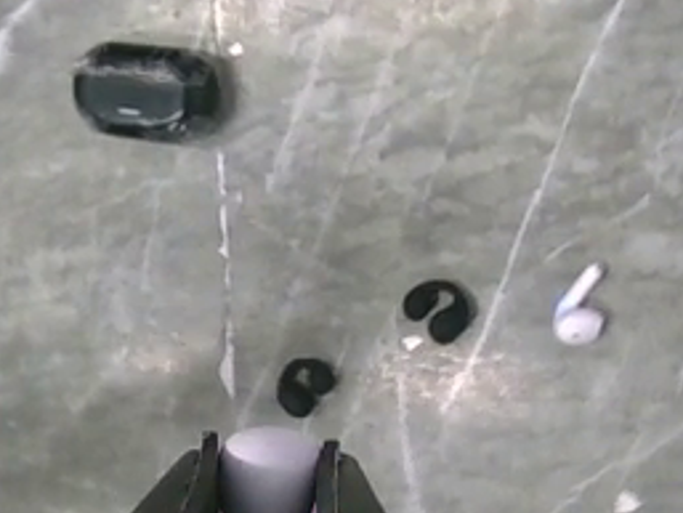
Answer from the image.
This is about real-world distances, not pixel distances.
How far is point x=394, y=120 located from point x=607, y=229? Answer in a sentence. From point x=394, y=120 to point x=607, y=229 it is 94 mm.
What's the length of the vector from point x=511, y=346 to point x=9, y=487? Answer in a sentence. The straight-line distance between point x=511, y=346 and point x=9, y=487 is 269 mm.
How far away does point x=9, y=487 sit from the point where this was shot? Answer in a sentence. The photo places point x=9, y=487 at a depth of 519 mm.
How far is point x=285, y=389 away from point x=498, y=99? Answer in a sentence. The vector from point x=285, y=389 to point x=498, y=99 has a length of 149 mm.
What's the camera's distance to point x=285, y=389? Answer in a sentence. Point x=285, y=389 is at a depth of 448 mm.
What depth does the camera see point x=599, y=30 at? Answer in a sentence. Point x=599, y=30 has a depth from the camera of 395 mm.
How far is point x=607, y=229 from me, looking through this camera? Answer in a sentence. Point x=607, y=229 is at a depth of 403 mm.
